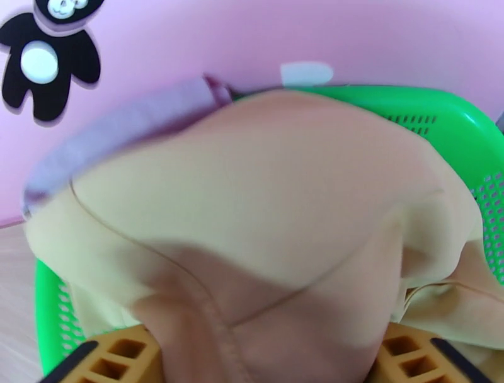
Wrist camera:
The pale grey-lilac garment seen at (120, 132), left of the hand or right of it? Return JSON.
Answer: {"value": "left"}
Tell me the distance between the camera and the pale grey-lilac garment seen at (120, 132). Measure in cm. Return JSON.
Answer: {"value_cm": 13.6}
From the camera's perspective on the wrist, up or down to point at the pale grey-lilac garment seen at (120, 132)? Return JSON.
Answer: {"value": "up"}
